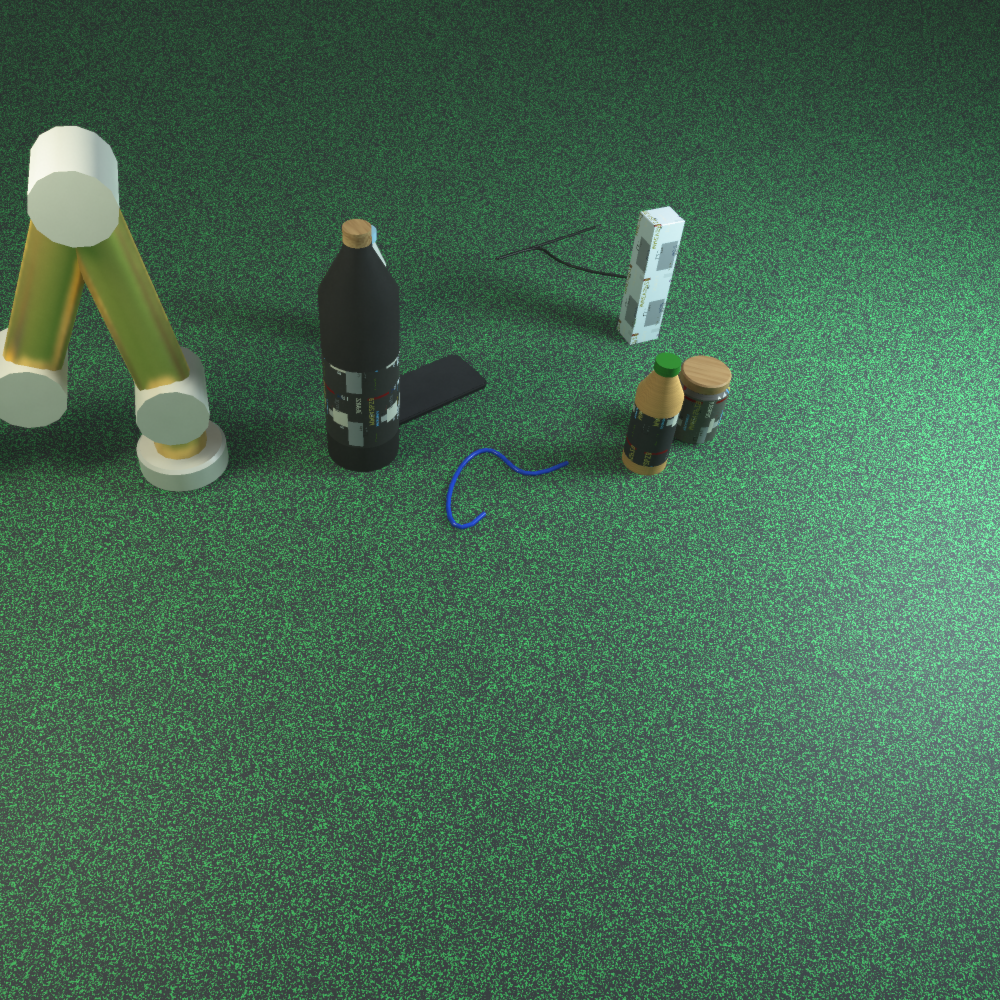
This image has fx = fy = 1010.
Can you tell if the bottle at <654, 417> is more than 70cm away from the camera? -> Yes
What is the distance between the camera and the phone at <436, 386>? Use centimeters. -> 134.0cm
I'd like the distance from the camera to the jar at <702, 398>. Use centimeters. -> 125.1cm
How much distance separates the camera from the point at <661, 429>? Use centimeters. -> 120.9cm
Find the distance between the point at <327, 344> and the camera. Use centimeters. -> 111.0cm
What's the z-distance of the point at <961, 605> from the camera? Use centimeters. -> 115.7cm
